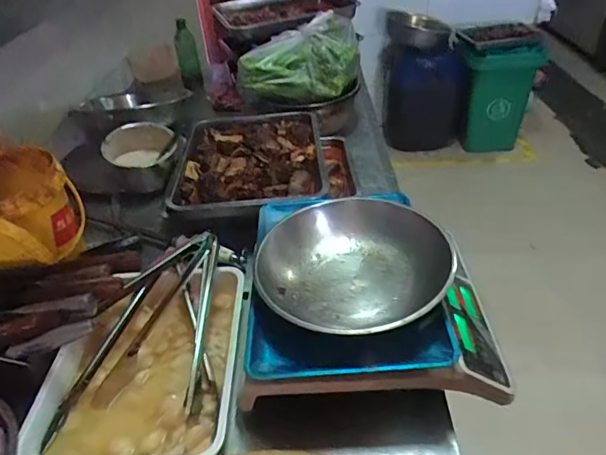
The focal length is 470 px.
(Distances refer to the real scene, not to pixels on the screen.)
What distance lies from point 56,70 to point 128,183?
68.3 cm

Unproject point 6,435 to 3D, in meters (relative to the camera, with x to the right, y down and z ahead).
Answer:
(-0.332, 0.233, 0.527)

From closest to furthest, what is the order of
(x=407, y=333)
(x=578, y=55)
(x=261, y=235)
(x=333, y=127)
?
(x=407, y=333) → (x=261, y=235) → (x=333, y=127) → (x=578, y=55)

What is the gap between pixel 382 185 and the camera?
976mm

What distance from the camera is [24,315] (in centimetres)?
61.1

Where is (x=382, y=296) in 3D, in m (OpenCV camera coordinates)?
(0.103, 0.090, 0.615)

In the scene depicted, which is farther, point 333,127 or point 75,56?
point 75,56

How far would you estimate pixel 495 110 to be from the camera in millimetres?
2489

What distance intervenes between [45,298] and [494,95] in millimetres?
2267

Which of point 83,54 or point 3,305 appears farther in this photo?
point 83,54

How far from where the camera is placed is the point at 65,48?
54.50 inches

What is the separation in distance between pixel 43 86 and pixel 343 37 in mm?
976

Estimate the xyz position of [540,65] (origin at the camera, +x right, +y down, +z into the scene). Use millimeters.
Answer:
(1152, -784, 2290)

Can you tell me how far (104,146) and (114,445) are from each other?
1.965ft

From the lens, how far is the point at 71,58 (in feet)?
4.57

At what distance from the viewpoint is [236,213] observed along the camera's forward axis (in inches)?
32.68

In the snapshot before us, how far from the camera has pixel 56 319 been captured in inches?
23.22

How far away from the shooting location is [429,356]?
531 millimetres

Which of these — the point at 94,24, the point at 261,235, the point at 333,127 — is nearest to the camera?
the point at 261,235

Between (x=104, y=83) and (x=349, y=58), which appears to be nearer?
(x=349, y=58)

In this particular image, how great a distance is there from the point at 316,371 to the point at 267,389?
68mm

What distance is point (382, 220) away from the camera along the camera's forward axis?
66.9 cm

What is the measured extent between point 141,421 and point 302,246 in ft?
1.00
